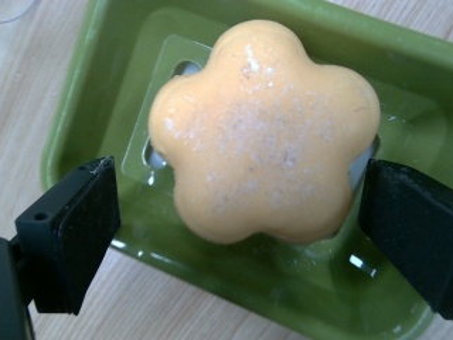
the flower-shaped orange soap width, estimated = 5.5 cm
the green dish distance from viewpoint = 8.9 cm
